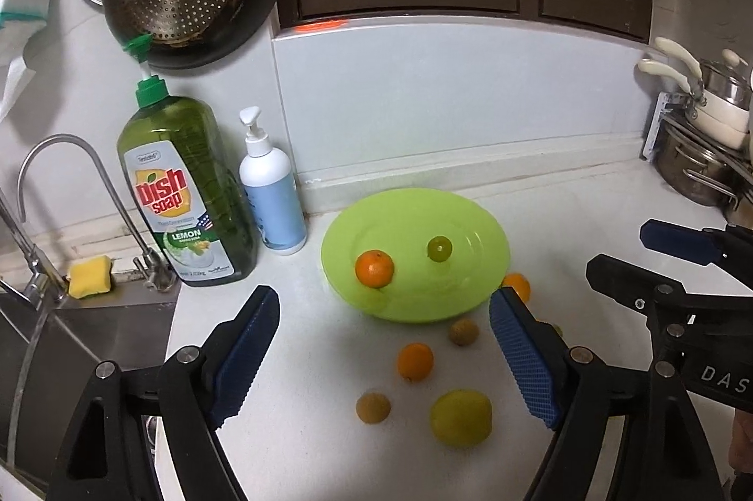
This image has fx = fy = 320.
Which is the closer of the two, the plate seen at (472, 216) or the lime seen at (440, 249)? the lime
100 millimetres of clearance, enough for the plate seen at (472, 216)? nope
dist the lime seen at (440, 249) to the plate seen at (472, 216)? 8.4 centimetres
